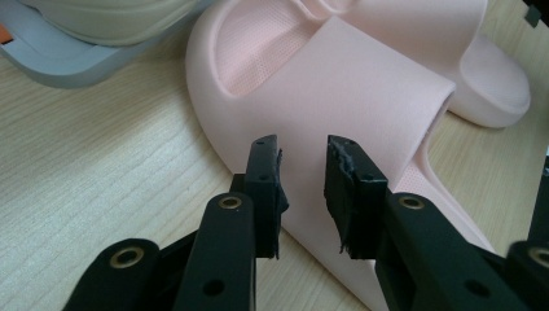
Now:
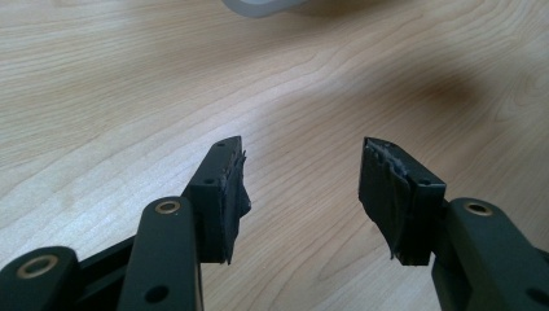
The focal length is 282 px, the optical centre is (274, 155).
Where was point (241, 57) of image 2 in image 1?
[71, 162]
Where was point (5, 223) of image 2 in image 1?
out of view
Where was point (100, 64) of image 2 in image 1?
out of view
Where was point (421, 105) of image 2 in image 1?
hidden
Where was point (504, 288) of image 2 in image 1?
on the gripper
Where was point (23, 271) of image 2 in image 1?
on the gripper
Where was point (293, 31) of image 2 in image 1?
[150, 92]
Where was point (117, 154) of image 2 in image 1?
out of view
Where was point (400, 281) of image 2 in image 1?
out of view
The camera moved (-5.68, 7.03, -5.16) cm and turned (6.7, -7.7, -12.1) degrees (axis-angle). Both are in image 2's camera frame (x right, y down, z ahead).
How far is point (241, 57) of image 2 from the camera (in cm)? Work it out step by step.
In image 1: (71, 162)
Lens distortion: small
Without the rotation = (71, 162) rotated by (-6.7, 7.7, 12.1) degrees = (123, 157)
Shift in x = 123 − 241 = -118 px
Pixels from centre = 123 − 274 = -151 px
Depth = (focal length × move right − pixels from centre × move ahead) / shift = (282 × (-5.68) − (-151) × (-5.16)) / (-118) = (-1601.76 − 779.16) / (-118) = -2380.92 / (-118) = 20.2 cm
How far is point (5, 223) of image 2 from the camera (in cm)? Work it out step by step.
In image 1: out of view, so can't triangulate
Depth by eye ≈ 12.5 cm
